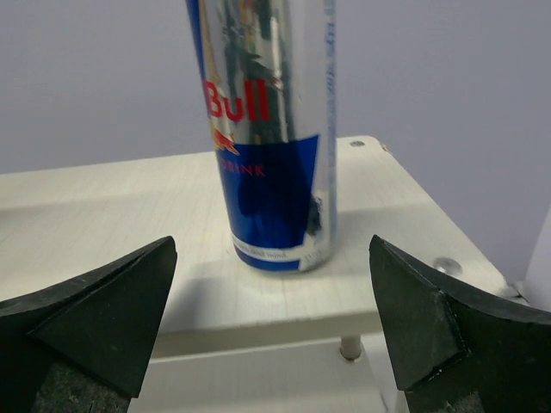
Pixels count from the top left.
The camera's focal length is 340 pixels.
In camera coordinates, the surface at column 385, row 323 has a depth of 12.4 centimetres.
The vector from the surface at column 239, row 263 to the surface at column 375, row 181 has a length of 11.4 centimetres.
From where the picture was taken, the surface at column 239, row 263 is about 16.6 centimetres away.
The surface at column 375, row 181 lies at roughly 22.8 centimetres from the camera.
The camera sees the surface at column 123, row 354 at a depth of 10.3 centimetres.
